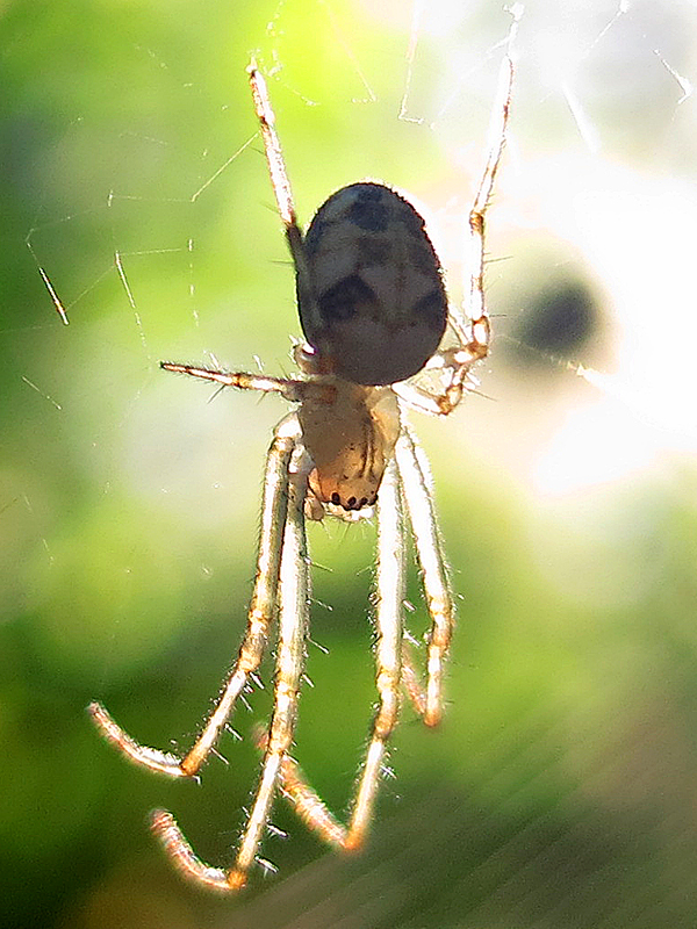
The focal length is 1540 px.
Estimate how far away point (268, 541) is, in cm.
3.5
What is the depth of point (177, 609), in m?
0.043
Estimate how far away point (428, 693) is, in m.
0.039
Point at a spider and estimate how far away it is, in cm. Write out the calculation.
Location: (345, 477)
Endpoints: (235, 890), (508, 53)
Span in the image = √((508 − 235)² + (890 − 53)²) = 880 px
Physical span ≈ 2.0 cm
Distance = focal length × physical span / span in the image = 1540 × 2.0 / 880 = 3.5 cm
